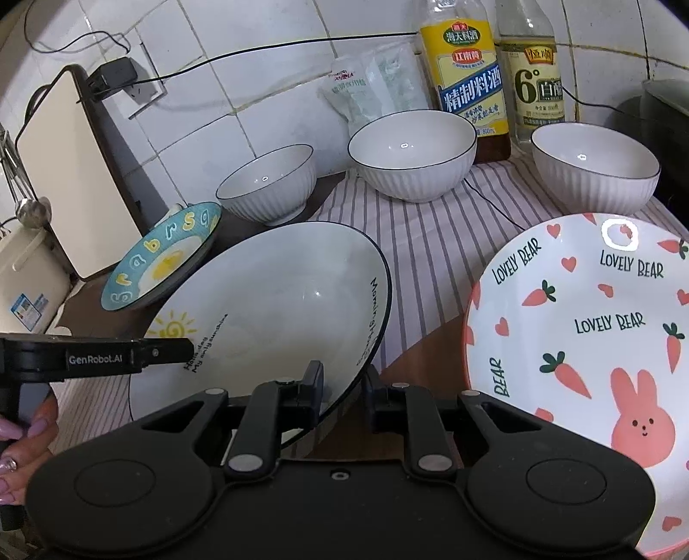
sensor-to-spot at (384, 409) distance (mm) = 92
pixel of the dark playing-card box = No dark playing-card box in this image
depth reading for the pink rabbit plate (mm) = 148
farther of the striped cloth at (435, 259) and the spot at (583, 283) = striped cloth at (435, 259)
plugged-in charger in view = Y
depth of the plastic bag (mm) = 308
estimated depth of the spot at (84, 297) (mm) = 459
